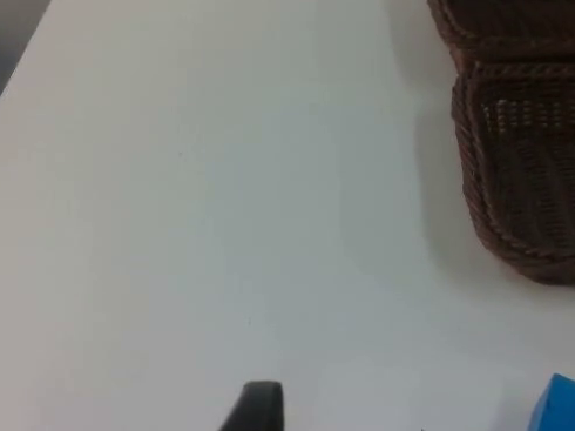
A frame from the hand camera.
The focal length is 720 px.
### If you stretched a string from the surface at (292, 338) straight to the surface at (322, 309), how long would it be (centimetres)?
about 3.0 cm

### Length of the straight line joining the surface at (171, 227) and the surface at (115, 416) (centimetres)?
about 15.1 cm

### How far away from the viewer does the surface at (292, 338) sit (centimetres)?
about 47.4 cm

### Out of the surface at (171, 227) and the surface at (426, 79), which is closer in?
the surface at (171, 227)

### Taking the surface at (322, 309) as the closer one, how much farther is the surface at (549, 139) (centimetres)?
about 8.1 cm

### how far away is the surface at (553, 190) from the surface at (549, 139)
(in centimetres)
about 5.6 cm

